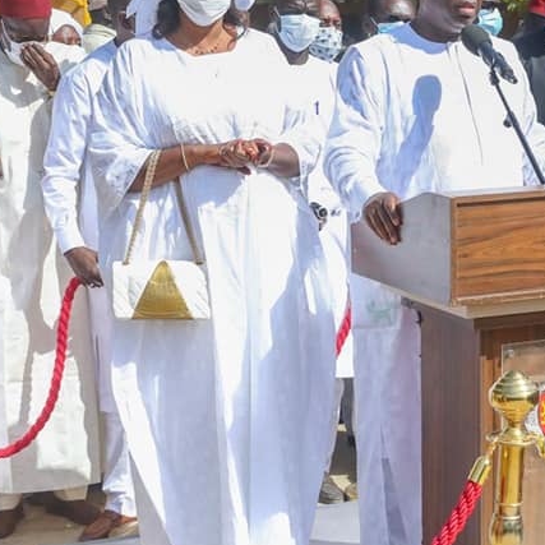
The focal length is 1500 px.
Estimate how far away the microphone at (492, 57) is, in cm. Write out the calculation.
Edge pixels: (462, 30), (517, 79)
True size across the view ≈ 23.7 cm
Apparent size = √((517 − 462)² + (79 − 30)²) = 74 px
Depth = focal length × true size ÷ apparent size = 1500 × 23.7 ÷ 74 = 480.4 cm
